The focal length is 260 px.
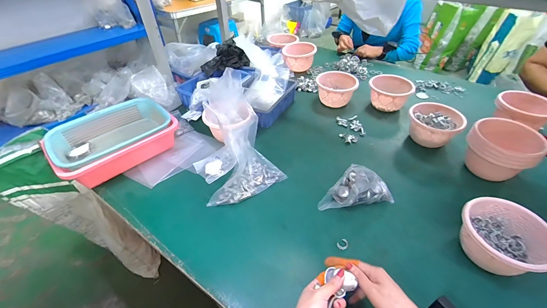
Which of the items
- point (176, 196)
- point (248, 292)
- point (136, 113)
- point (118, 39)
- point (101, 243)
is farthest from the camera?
point (118, 39)

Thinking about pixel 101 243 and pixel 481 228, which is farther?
pixel 101 243

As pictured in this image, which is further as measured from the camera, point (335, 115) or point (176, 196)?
point (335, 115)

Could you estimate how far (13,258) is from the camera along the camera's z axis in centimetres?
127.1

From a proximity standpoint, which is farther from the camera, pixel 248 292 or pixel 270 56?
pixel 270 56

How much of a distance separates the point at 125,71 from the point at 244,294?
2305mm

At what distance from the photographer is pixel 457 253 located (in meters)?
0.545

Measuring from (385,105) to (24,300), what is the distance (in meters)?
1.715

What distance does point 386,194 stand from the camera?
2.065 ft

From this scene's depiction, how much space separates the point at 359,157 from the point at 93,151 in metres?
0.766

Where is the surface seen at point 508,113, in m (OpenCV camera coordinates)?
(0.729, -0.125, 0.794)

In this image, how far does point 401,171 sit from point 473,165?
18.9 centimetres

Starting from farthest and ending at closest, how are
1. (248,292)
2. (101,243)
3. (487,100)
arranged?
(101,243)
(487,100)
(248,292)

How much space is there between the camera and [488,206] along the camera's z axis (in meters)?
0.534

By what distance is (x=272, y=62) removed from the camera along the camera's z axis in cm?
118.8

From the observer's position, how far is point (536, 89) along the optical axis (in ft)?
3.714

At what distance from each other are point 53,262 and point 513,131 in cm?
185.6

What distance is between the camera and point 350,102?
3.402 ft

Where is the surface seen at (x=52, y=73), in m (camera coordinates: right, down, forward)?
(-1.652, -0.601, 1.979)

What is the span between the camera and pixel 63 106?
2.030 m

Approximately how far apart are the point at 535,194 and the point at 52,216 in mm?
1522

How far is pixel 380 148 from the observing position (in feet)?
2.639

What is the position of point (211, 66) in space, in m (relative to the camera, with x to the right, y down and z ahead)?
(-0.248, -0.351, 1.050)
